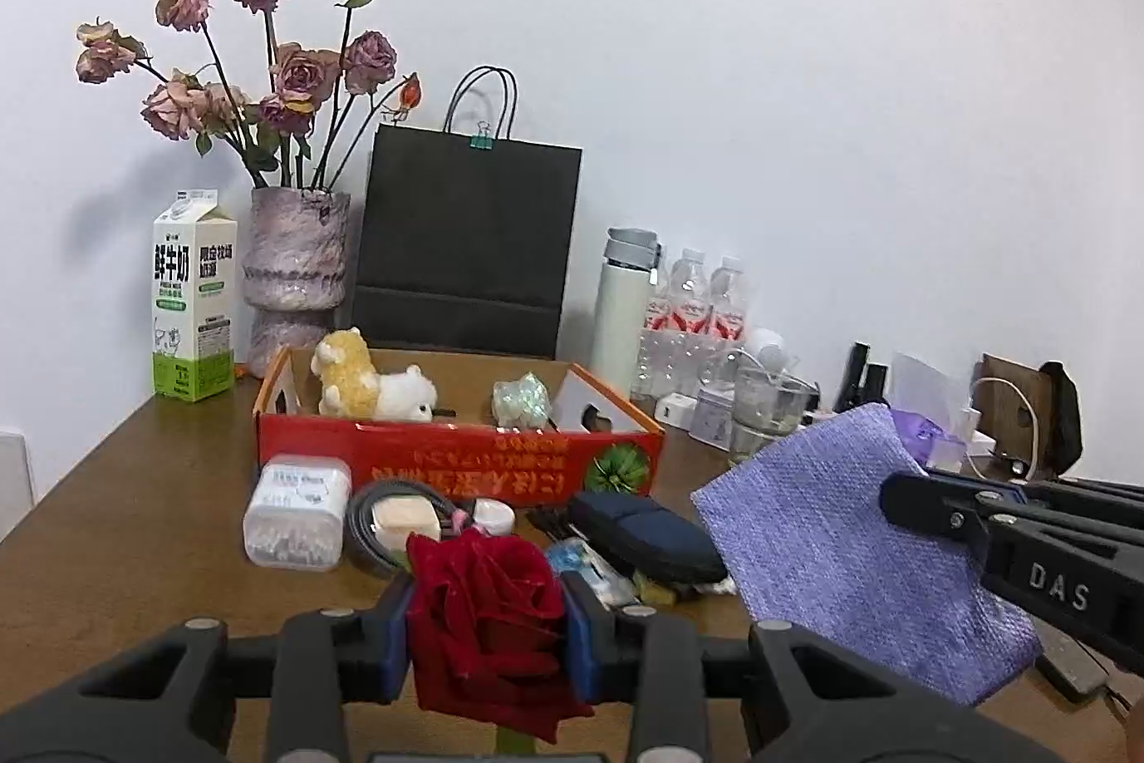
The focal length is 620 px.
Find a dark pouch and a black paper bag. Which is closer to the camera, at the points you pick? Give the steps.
Dark pouch: at (644, 537), depth ~ 38.3 cm
Black paper bag: at (469, 242), depth ~ 71.1 cm
Depths: 38.3 < 71.1
Answer: dark pouch
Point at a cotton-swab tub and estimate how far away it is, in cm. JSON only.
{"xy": [295, 512], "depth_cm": 36.8}
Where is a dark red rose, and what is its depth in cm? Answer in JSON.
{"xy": [490, 628], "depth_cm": 11.9}
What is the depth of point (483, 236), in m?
0.710
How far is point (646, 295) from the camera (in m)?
0.718
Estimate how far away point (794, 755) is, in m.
0.057
